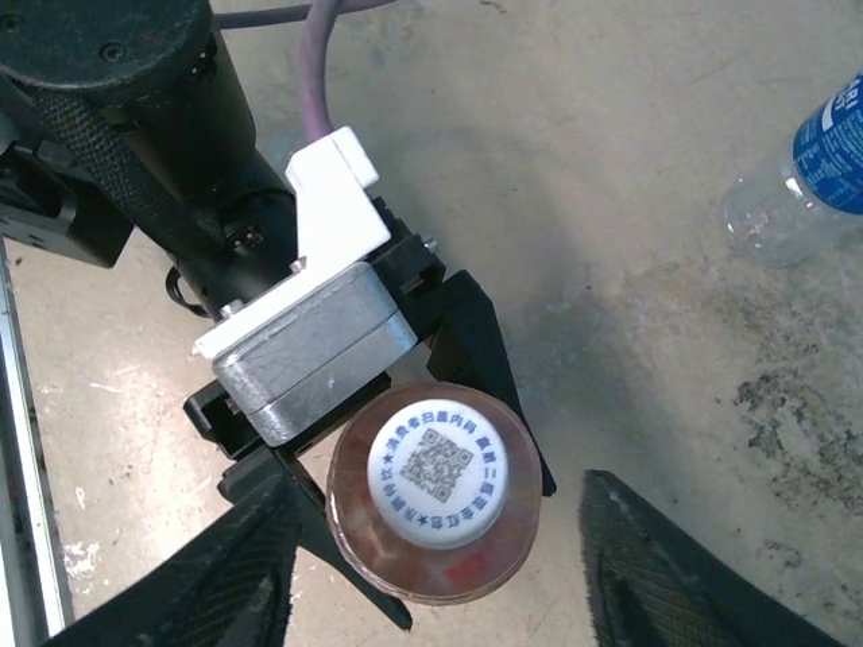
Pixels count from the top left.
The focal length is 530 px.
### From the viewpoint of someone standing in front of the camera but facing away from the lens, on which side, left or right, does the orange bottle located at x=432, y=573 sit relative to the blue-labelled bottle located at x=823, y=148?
Left.

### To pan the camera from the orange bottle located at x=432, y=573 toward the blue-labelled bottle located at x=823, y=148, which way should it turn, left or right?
Right.

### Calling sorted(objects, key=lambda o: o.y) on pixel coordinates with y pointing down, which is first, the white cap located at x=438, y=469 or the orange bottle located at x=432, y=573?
The white cap.

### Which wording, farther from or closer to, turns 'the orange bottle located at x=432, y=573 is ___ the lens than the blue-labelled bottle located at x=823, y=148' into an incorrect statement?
Farther from.

